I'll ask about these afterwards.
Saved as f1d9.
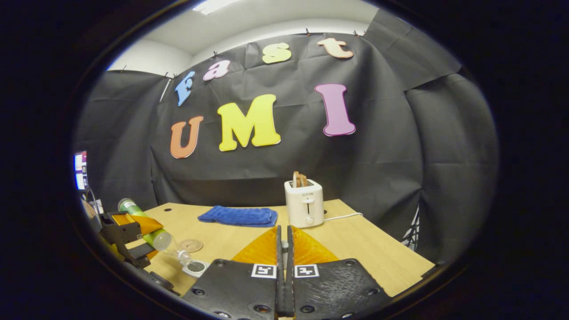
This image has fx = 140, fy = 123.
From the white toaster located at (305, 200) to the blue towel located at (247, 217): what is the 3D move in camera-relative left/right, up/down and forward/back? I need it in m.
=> 0.216 m to the left, then 0.117 m down, then 0.103 m forward.
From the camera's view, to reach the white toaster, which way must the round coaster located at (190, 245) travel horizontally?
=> Right.
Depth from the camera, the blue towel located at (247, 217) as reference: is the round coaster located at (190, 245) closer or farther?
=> Closer.
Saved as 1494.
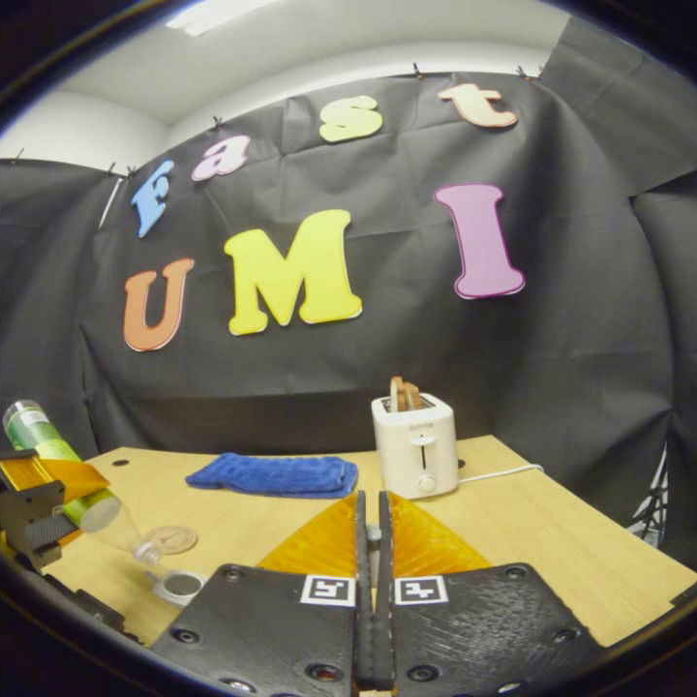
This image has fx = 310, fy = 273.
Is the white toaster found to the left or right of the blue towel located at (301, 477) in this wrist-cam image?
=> Right.
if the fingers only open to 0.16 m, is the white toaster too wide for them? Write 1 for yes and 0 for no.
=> 0
